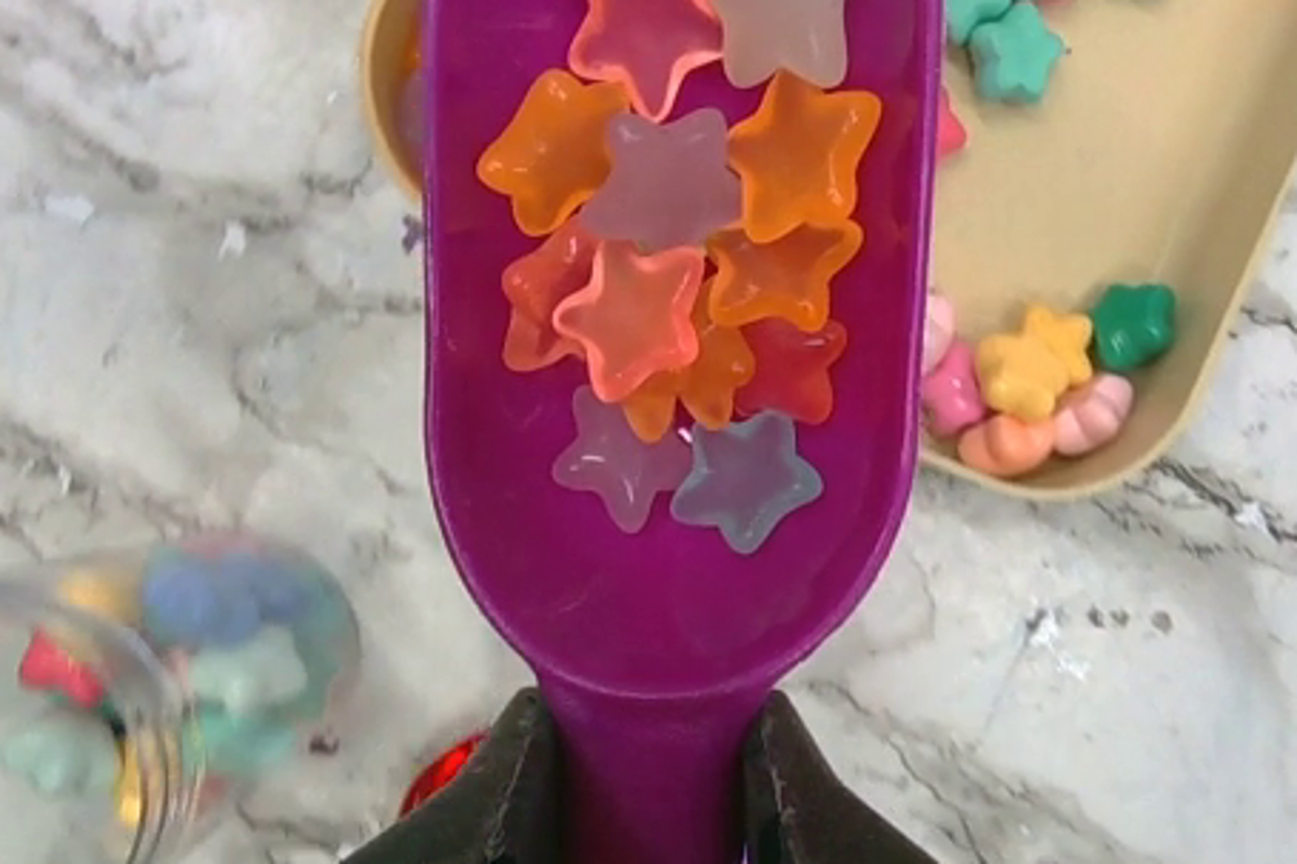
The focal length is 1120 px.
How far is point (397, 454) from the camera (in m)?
0.293
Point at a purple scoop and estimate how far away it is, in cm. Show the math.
Location: (659, 637)
Endpoints: (454, 558), (882, 558)
Size in pixels = 882 − 454 = 428 px
True size ≈ 5.0 cm
Depth = focal length × true size ÷ size in pixels = 1120 × 5.0 ÷ 428 = 13.1 cm
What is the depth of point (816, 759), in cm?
12.0
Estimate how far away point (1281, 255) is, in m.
0.297
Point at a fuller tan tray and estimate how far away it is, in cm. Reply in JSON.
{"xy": [1153, 161], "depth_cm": 28.5}
